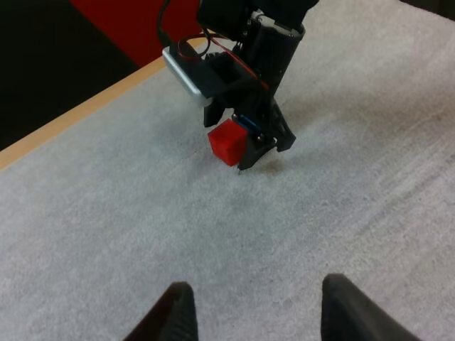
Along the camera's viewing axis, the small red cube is 545 millimeters out.
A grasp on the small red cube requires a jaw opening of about 50 millimeters.
